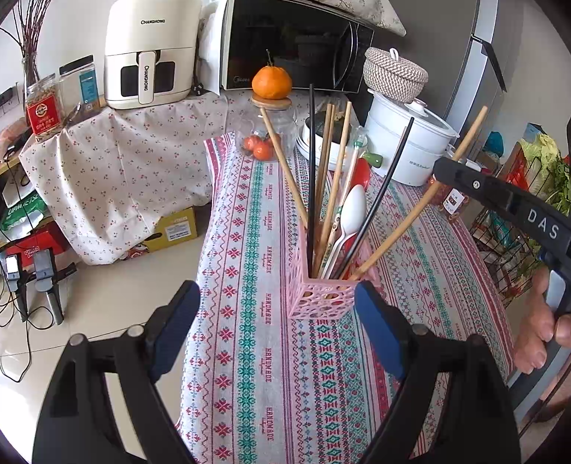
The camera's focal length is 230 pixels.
(1) What's the depth of pixel (379, 390) in this frame?
Solution: 20.8 cm.
(2) Tell me which of pixel (361, 332) and pixel (365, 113) sits nearer to the lens.
Solution: Pixel (361, 332).
(3) Length of the straight line joining pixel (365, 113) and pixel (418, 187)?
Solution: 35.3 cm.
(4) Any idea how far pixel (361, 332) is from pixel (140, 138)?
Solution: 58.6 cm.
(5) Is pixel (140, 138) located more distant from the camera compared to pixel (342, 238)? True or false?
Solution: True.
